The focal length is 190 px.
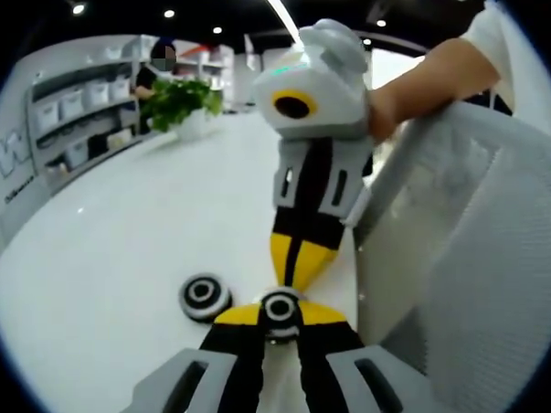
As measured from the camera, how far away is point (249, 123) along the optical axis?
101.3cm

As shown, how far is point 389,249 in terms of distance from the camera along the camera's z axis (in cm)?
17.2

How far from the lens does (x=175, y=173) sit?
411mm

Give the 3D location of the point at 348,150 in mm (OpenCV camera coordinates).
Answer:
(52, -41, 128)

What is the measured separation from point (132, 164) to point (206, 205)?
0.522 m

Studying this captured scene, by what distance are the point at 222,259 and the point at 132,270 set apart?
0.112m

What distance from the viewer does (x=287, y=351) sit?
108 mm

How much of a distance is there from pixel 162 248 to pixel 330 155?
0.683 ft

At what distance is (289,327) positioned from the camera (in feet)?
0.356

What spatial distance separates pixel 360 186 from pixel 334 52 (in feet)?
0.290

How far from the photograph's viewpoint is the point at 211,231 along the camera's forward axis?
0.226 m

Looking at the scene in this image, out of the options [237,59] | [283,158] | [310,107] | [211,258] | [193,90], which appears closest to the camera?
[310,107]

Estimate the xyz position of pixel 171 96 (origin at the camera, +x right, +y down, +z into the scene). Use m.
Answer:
(-0.399, -0.427, 0.581)

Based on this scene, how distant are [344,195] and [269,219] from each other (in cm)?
13.1

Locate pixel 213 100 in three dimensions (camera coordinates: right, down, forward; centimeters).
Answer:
(-25.9, -44.4, 69.8)

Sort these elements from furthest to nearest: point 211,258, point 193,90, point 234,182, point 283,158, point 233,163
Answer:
point 193,90
point 233,163
point 234,182
point 211,258
point 283,158

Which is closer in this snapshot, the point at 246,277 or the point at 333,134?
the point at 333,134

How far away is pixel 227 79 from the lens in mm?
3493

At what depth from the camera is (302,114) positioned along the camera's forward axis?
0.372ft

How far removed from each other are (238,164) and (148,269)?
0.304 m

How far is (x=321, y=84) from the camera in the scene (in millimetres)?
89

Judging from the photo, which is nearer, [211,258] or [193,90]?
[211,258]

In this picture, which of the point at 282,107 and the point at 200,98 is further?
the point at 200,98
